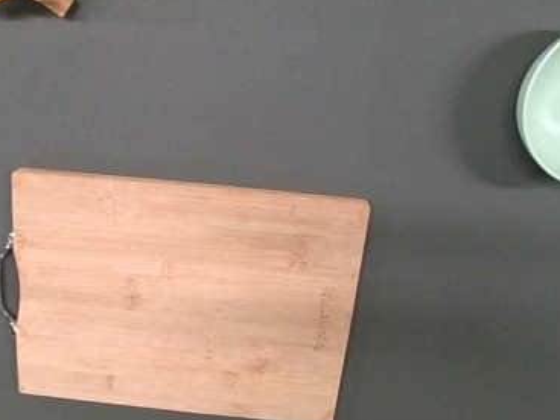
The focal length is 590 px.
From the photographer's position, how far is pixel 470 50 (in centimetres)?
53.3

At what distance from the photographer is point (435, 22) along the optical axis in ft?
1.72

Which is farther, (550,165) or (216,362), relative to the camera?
(216,362)

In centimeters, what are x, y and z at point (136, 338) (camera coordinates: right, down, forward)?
(-14.3, 12.8, 57.0)

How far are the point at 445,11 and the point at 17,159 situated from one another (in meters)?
0.40

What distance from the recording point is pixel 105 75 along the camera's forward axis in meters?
0.52

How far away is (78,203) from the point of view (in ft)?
1.75

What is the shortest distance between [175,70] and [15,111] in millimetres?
152

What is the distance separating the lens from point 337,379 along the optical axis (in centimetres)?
59.3

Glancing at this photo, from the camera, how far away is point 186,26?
512mm

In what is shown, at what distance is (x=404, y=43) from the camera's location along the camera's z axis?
52.8cm

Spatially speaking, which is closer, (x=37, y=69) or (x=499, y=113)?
(x=37, y=69)

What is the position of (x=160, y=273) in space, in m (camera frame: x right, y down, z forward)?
(-0.114, 0.060, 0.552)

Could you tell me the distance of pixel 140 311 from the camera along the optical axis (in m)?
0.56

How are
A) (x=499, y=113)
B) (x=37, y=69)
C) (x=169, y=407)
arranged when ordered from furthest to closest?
(x=169, y=407) > (x=499, y=113) > (x=37, y=69)

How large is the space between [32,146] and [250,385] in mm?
316

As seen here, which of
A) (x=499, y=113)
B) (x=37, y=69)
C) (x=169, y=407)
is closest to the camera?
(x=37, y=69)

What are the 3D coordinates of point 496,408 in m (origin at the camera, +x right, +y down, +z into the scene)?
(0.221, 0.205, 0.623)

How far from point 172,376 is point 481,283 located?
1.035 feet

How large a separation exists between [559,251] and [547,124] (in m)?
0.13

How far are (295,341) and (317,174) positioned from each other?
16.5 cm

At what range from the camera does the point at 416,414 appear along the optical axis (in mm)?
620

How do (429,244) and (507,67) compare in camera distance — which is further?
(429,244)
